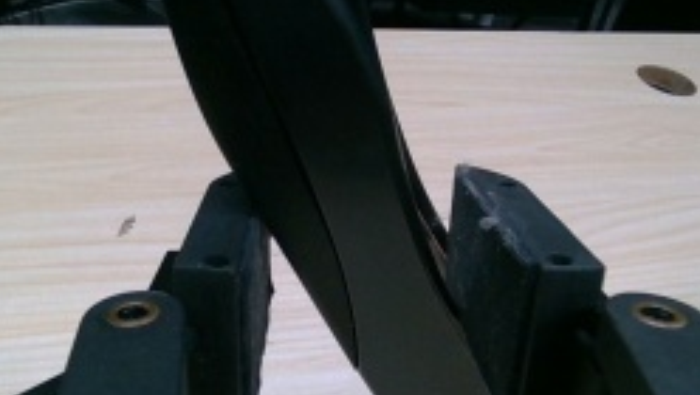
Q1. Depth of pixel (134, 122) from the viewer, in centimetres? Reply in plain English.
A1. Pixel (134, 122) has a depth from the camera of 38.2 centimetres.

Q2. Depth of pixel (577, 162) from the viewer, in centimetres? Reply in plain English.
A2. Pixel (577, 162) has a depth from the camera of 42.4 centimetres.

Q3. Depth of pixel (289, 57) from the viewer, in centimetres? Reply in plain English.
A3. Pixel (289, 57) has a depth from the camera of 7.8 centimetres.

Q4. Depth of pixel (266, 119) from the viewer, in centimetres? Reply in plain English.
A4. Pixel (266, 119) has a depth from the camera of 8.3 centimetres.

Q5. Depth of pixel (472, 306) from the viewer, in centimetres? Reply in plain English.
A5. Pixel (472, 306) has a depth from the camera of 9.5 centimetres.

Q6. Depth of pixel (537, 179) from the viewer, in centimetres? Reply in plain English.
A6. Pixel (537, 179) has a depth from the camera of 40.2 centimetres.

